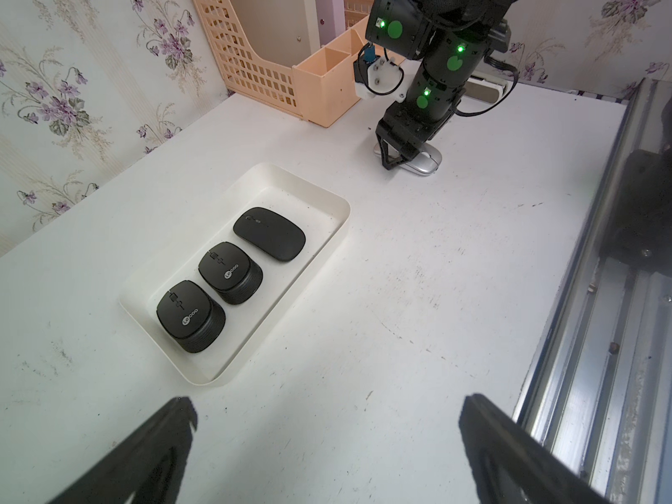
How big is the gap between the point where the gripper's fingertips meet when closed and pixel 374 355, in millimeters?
227

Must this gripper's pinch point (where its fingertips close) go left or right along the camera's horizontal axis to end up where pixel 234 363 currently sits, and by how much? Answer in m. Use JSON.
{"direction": "left", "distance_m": 0.104}

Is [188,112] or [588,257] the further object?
[188,112]

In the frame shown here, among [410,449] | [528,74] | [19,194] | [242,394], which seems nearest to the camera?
[410,449]

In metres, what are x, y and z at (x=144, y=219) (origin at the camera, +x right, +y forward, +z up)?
(-0.316, 0.456, 0.051)

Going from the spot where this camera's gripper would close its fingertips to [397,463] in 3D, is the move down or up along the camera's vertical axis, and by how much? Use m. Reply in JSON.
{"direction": "down", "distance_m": 0.131}

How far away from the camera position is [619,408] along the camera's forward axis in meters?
0.27

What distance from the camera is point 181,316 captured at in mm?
325

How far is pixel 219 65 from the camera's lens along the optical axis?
62.8 cm

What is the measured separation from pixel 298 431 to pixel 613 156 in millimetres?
566

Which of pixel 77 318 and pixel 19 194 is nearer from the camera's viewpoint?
pixel 77 318

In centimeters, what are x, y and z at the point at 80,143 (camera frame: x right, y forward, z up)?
(-45.5, 48.5, 18.0)

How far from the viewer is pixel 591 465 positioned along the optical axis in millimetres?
250

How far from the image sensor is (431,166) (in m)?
0.44

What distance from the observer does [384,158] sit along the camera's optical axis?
0.44 metres

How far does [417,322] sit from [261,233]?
0.23 metres

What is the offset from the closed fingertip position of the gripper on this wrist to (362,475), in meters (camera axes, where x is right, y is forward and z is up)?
(0.026, 0.162, -0.140)

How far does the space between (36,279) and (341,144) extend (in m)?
0.52

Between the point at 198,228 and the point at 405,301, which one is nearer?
the point at 405,301

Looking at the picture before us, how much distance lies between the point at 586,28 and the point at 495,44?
42.2 centimetres

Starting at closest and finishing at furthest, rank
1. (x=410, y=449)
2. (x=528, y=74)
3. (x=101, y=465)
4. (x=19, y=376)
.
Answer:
(x=101, y=465)
(x=410, y=449)
(x=19, y=376)
(x=528, y=74)

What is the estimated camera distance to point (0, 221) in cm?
44.6

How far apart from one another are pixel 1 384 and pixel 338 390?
1.343ft

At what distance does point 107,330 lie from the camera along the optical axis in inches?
14.05

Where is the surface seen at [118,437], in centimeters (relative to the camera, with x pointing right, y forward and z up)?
(-22.8, 29.1, -18.2)

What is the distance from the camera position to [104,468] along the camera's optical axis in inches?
2.52

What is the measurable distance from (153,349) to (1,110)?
40.5cm
